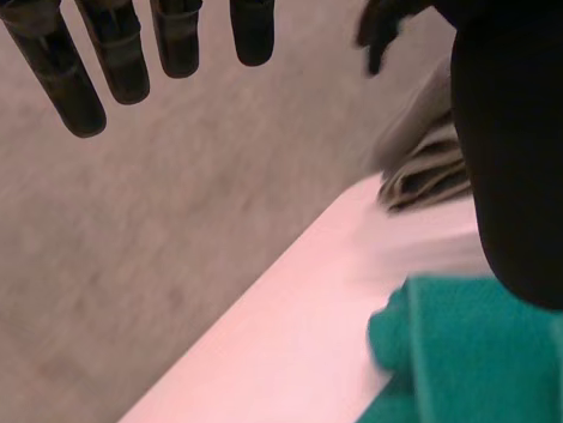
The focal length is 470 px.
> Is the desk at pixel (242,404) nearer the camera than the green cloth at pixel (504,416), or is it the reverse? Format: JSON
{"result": "green cloth"}
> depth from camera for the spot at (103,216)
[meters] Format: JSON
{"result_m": 0.655}
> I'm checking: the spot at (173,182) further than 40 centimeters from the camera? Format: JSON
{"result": true}
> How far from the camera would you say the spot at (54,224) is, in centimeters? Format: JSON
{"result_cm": 61.3}
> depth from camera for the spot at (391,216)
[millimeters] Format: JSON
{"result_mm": 656}
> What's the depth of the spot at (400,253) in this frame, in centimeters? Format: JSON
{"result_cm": 53.3}
